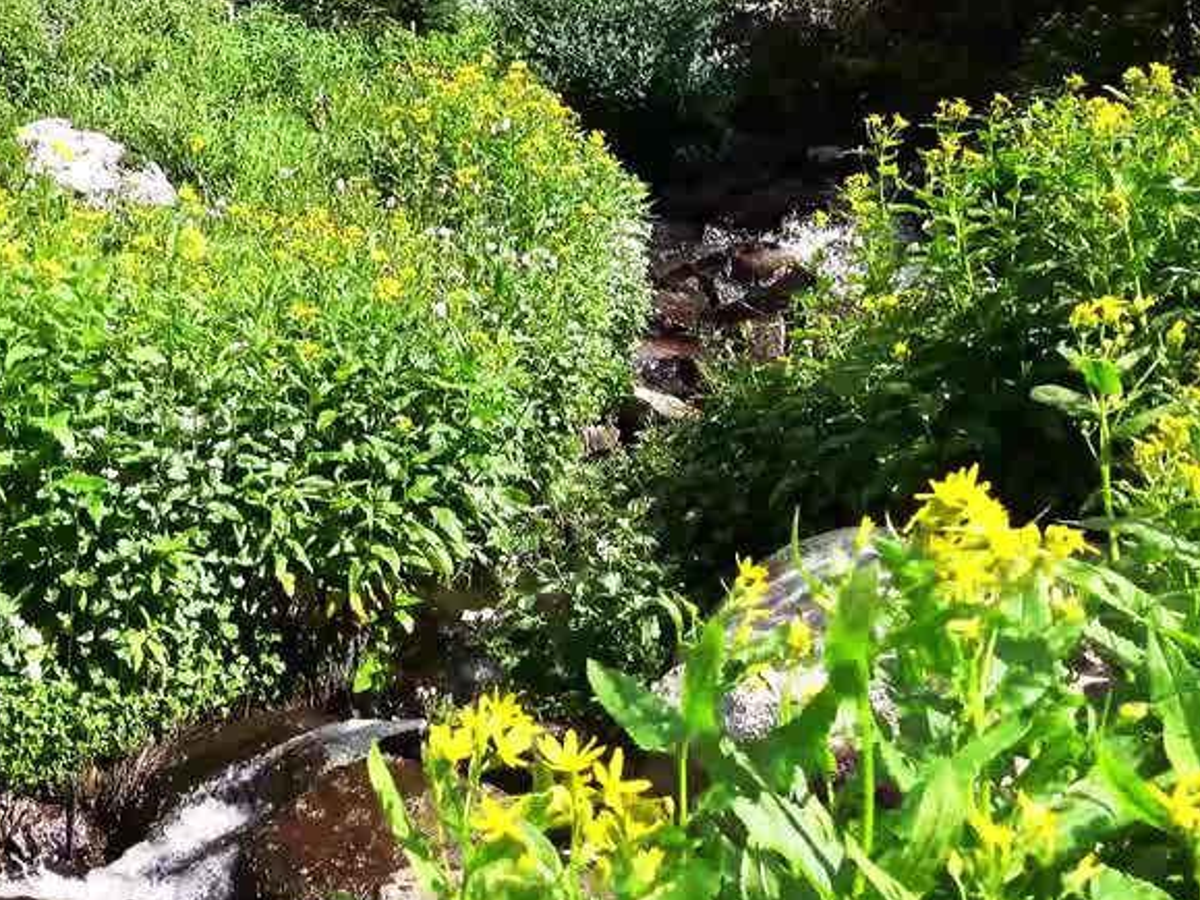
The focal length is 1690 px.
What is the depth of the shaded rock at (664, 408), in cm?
710.2
